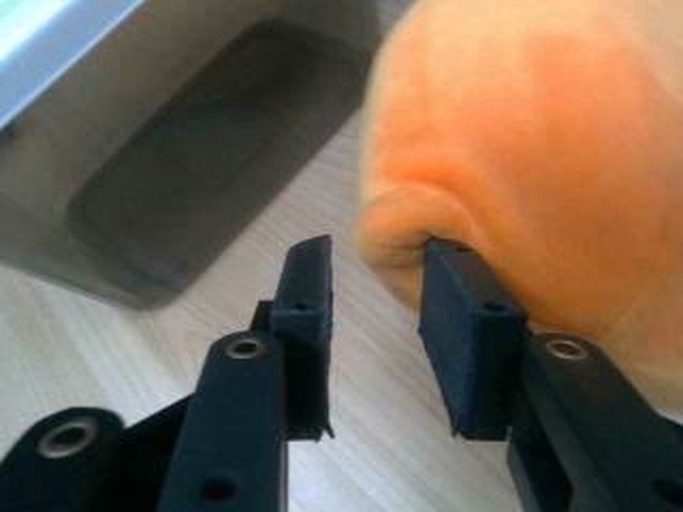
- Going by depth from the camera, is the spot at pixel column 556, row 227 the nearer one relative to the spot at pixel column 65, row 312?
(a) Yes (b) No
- a
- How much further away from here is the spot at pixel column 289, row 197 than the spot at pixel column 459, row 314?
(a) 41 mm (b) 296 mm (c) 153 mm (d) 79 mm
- c
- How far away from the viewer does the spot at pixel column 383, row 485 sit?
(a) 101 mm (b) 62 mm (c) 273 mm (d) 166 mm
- d
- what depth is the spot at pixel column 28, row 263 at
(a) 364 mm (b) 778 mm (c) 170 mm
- c
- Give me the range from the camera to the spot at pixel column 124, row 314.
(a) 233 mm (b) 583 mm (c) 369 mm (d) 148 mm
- a
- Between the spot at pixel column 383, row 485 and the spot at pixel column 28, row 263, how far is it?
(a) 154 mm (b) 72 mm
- a
